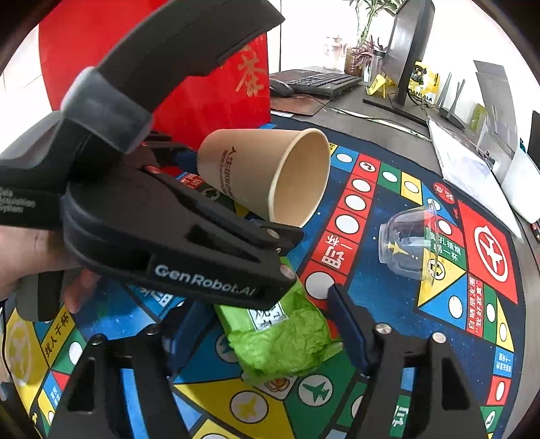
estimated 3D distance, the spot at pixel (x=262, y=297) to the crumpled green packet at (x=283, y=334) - 33 mm
